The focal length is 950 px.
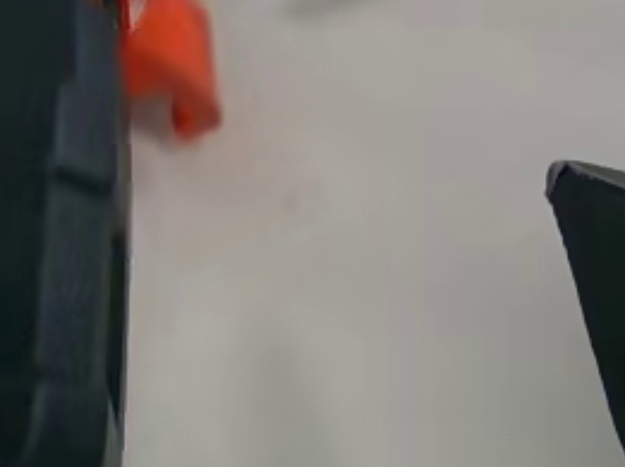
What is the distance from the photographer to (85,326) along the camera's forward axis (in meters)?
0.128

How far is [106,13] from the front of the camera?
0.530 feet

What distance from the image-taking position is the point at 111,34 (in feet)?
0.529

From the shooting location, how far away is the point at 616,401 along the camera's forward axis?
9.6cm

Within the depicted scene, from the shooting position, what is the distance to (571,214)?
105 mm

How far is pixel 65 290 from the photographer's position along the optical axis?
5.05 inches

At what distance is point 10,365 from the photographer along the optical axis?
120 millimetres

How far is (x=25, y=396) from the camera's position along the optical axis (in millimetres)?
119

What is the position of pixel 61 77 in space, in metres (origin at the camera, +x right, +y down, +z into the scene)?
(-0.040, -0.025, 0.146)

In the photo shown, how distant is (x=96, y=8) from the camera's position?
15.9cm

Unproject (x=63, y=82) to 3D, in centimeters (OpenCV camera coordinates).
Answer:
(-3.9, -2.4, 14.6)

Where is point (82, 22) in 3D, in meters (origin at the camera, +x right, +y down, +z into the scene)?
(-0.038, -0.035, 0.154)

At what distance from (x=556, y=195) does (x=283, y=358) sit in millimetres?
85
